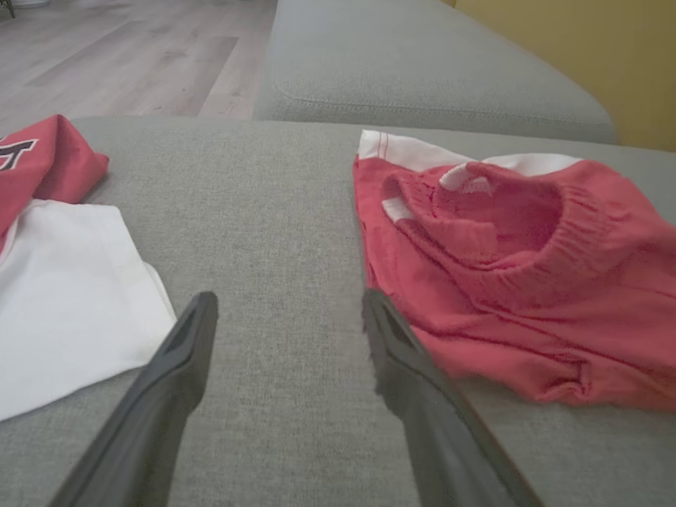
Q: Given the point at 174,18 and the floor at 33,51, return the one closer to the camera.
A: the floor at 33,51
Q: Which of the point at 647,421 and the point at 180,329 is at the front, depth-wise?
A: the point at 180,329
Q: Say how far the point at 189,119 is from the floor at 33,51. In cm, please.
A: 196.8 cm
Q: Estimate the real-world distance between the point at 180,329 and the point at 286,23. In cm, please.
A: 91.4 cm
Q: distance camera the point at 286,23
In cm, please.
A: 82.3 cm
